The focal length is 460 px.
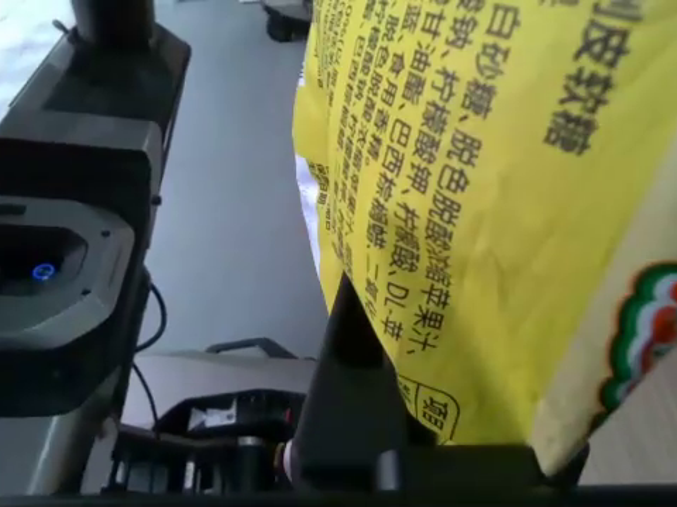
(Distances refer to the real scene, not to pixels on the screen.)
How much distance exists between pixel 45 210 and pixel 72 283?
83mm

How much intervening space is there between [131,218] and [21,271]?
0.09 m

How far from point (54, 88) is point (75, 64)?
0.05 m

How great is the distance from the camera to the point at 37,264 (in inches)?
14.90

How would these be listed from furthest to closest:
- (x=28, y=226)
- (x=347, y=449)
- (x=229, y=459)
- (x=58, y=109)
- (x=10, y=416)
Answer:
(x=229, y=459) > (x=58, y=109) > (x=28, y=226) > (x=10, y=416) > (x=347, y=449)

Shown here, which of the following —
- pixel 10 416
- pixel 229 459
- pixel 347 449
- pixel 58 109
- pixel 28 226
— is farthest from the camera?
pixel 229 459

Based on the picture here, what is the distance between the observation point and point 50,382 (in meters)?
0.30

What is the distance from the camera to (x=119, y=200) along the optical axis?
0.43 meters

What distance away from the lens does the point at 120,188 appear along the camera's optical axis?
433 mm

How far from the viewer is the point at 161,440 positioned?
2.618 ft

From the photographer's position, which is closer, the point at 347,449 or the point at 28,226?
the point at 347,449

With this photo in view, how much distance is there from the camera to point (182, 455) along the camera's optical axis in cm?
81.6

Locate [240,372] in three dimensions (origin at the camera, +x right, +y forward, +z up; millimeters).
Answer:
(-208, 1003, -254)

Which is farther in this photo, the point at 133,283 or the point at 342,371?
the point at 133,283

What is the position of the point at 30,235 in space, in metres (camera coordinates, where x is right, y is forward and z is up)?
(-0.244, 0.379, 0.014)

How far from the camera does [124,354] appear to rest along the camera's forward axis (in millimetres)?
359

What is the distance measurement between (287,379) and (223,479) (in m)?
0.23

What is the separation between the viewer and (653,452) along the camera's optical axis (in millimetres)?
321

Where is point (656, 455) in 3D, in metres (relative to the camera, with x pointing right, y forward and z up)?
(0.228, 0.319, -0.146)

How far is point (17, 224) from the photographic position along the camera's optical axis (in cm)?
37.6

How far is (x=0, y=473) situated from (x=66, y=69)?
425mm

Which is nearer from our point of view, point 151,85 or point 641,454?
point 641,454

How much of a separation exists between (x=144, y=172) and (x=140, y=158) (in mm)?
15
